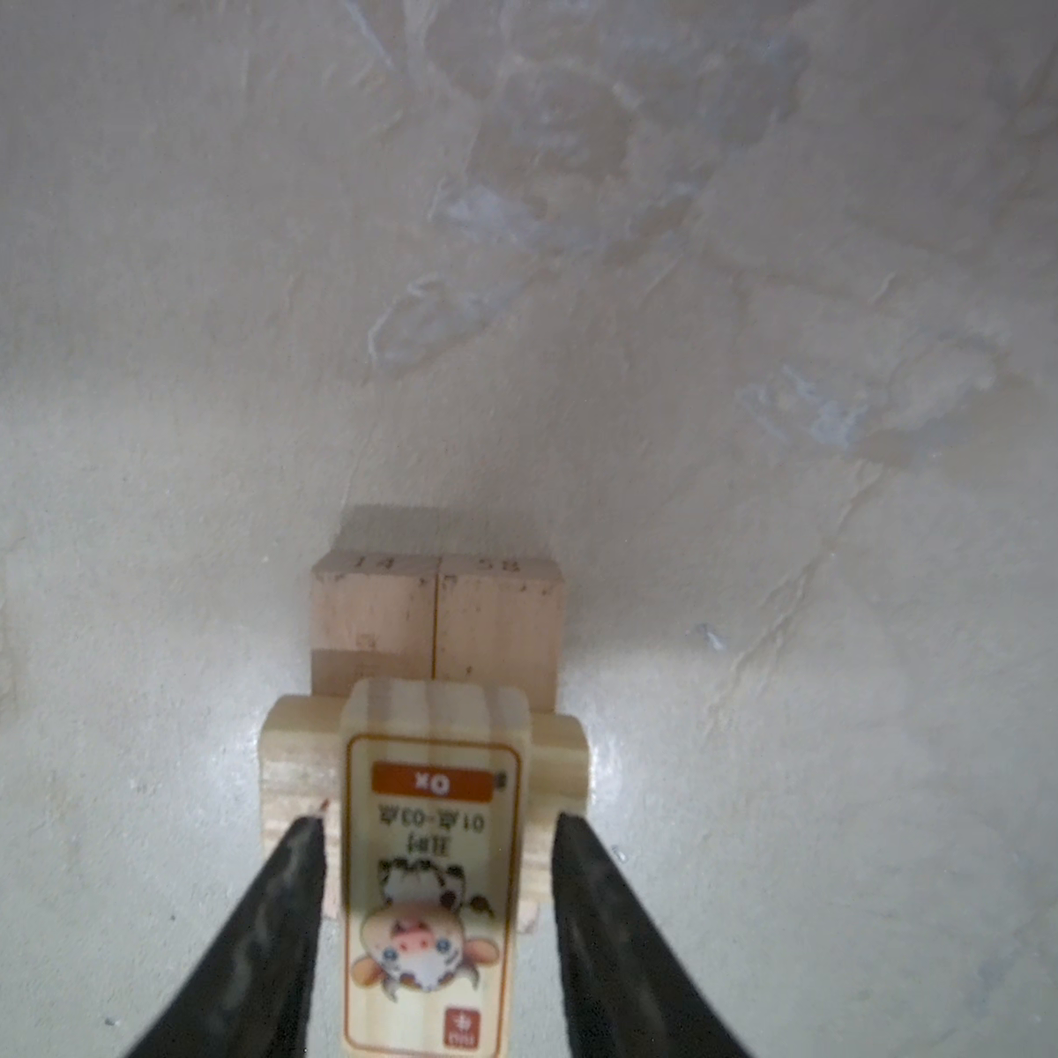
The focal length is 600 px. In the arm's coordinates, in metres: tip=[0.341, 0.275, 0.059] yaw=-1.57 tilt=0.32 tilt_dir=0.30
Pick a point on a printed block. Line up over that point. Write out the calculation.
Printed block: pixel (429, 914)
Spot straight below the gripper: (434, 861)
Offset right in the image: about -0.001 m
Offset up in the image: about -0.009 m
Image right, in the arm's axes = (cos(yaw), sin(yaw)) = (cos(-1.57), sin(-1.57)) = (0.001, -1.000)
Image up, in the arm's axes = (-sin(yaw), cos(yaw)) = (1.000, 0.001)
Move = offset right * image right + offset up * image up = -0.001 * (0.001, -1.000) + (-0.009) * (1.000, 0.001) = (-0.009, 0.001) m
Target = tip + move = (0.341, 0.275) + (-0.009, 0.001) = (0.332, 0.276) m
Length of the move = sqrt((-0.009)^2 + 0.001^2) = 0.009 m
Lined up before moving (within 0.02 m)? 0.009 < 0.02, so yes
